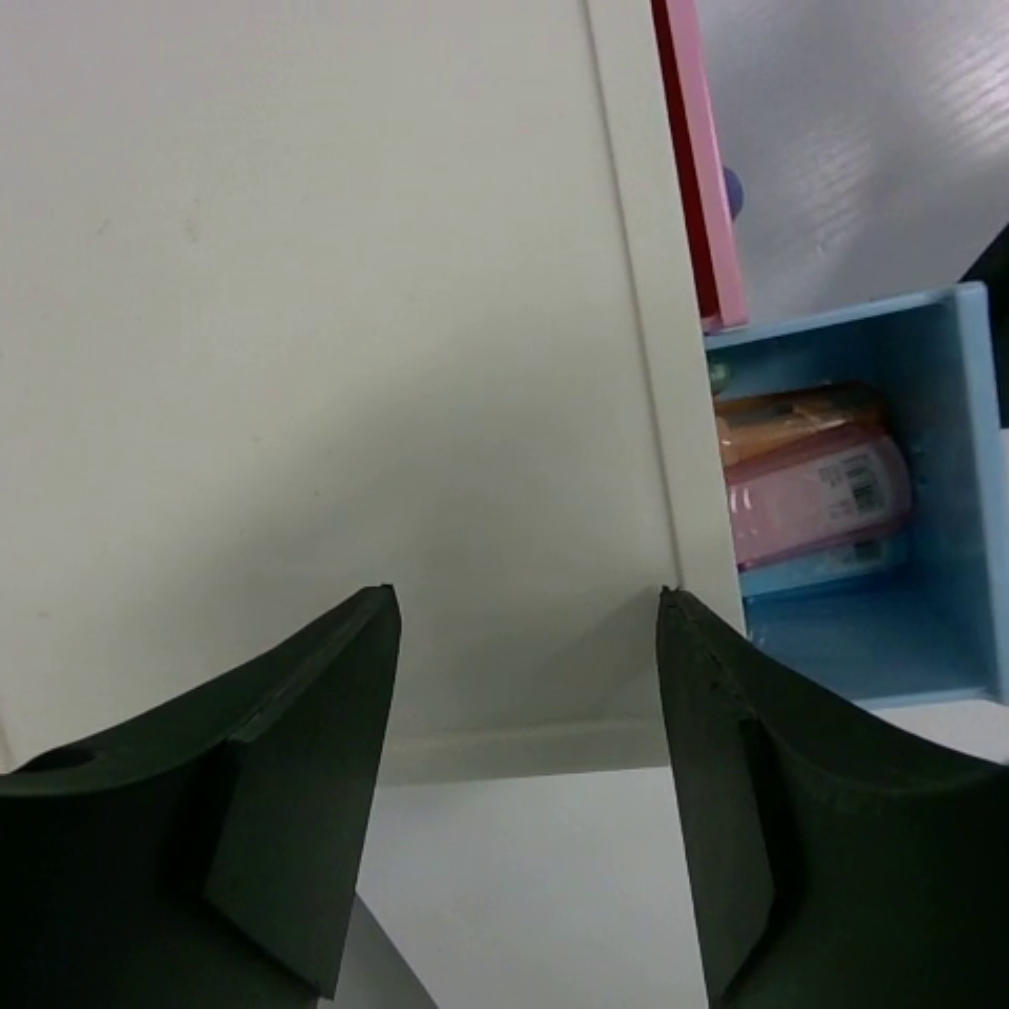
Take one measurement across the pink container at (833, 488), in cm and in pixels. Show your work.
Real span ~ 2.7 cm
Edges: (804, 439), (830, 547)
Span in the image = sqrt((830 - 804)**2 + (547 - 439)**2) = 111 px
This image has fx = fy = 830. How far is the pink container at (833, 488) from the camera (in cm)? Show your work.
Depth = focal length * real span / span in the image = 830 * 2.7 / 111 = 20.2 cm
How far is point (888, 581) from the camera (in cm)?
21.1
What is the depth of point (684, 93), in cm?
12.9
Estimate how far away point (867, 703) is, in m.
0.158
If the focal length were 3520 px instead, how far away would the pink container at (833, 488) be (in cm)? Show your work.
Depth = focal length * real span / span in the image = 3520 * 2.7 / 111 = 85.6 cm
